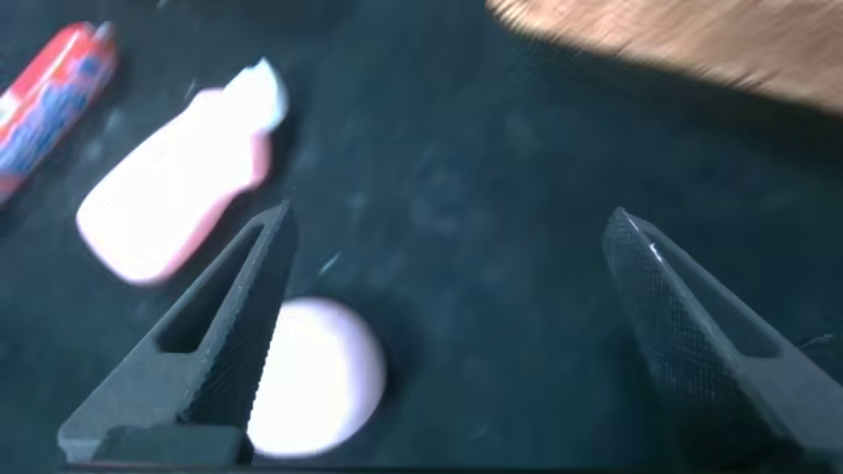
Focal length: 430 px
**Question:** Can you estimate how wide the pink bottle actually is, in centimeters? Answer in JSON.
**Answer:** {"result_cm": 4.9}

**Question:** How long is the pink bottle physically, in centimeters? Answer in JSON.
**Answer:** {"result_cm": 12.4}

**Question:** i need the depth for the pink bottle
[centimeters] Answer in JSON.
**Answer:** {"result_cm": 20.4}

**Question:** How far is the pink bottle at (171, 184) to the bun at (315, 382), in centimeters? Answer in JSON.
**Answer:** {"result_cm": 11.7}

